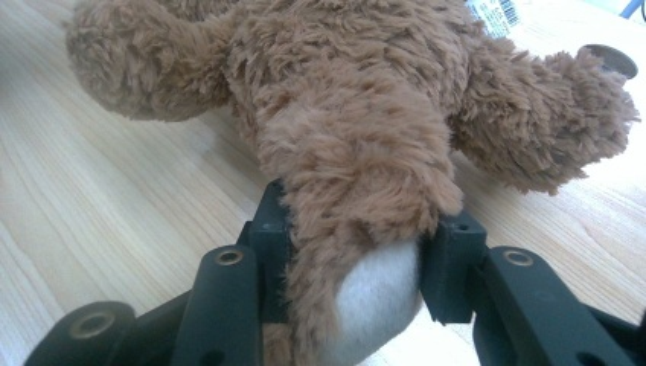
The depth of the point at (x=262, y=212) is 8 centimeters.
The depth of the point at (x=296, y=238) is 8 centimeters.
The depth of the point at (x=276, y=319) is 8 centimeters.
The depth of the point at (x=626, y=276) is 19 centimeters.
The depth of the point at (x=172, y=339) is 6 centimeters.
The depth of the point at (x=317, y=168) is 9 centimeters.
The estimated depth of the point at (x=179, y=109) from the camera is 16 centimeters.
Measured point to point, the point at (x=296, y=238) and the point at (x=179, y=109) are 12 centimeters apart.
